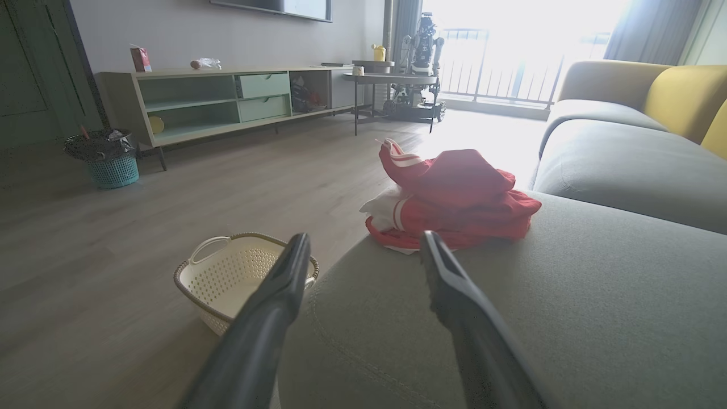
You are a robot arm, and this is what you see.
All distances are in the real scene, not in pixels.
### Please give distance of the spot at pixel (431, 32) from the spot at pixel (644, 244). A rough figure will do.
2.8 m

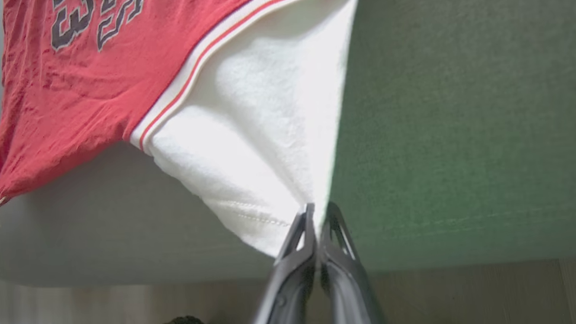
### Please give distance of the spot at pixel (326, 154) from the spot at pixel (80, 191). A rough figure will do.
0.3 m

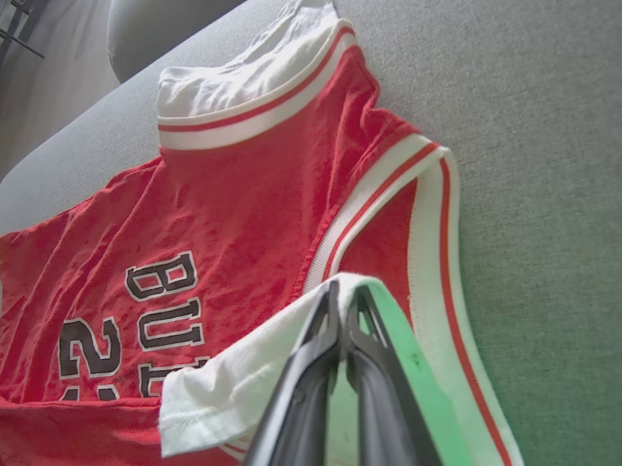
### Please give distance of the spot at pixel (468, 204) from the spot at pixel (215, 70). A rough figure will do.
0.2 m

